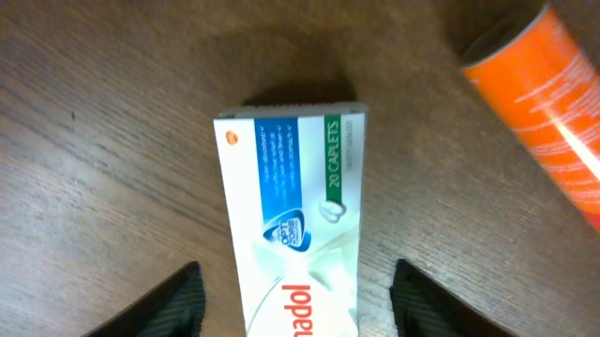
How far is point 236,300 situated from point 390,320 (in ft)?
0.276

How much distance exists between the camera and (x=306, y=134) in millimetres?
99

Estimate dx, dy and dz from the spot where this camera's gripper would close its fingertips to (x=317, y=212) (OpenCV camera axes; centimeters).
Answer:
(0.7, -1.8, 1.4)

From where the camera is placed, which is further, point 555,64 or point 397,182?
point 397,182

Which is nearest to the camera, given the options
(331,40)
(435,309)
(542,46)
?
(435,309)

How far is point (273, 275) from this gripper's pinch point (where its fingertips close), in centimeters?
2.8

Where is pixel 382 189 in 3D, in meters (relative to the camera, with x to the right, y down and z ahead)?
(0.037, 0.009, 0.139)

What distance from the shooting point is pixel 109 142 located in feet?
0.461

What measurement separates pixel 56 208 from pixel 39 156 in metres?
0.028

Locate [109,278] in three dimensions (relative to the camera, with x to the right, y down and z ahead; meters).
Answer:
(-0.106, 0.060, 0.167)

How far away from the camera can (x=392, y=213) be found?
5.62 inches

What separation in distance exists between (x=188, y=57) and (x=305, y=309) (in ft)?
0.377

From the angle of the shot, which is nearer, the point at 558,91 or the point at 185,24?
the point at 558,91

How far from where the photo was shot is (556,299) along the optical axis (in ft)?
0.500

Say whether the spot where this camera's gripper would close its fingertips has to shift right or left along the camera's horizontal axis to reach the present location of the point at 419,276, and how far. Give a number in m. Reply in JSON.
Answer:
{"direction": "right", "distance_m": 0.032}

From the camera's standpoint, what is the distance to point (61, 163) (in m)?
0.146

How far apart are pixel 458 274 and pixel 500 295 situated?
26 mm

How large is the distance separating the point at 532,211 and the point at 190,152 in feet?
0.519

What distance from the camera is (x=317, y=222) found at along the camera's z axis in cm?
11.1

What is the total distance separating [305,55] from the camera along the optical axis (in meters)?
0.122

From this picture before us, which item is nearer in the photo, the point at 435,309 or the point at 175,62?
the point at 435,309

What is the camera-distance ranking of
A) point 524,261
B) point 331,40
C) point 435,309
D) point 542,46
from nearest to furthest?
1. point 435,309
2. point 542,46
3. point 331,40
4. point 524,261

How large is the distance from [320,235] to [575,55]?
0.099m

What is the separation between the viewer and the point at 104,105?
13.5 cm

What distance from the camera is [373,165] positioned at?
0.445 feet

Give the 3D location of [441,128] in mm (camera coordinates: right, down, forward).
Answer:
(59, -17, 129)

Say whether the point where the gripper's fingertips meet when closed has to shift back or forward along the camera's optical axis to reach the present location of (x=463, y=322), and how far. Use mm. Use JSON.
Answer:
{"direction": "back", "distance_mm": 37}
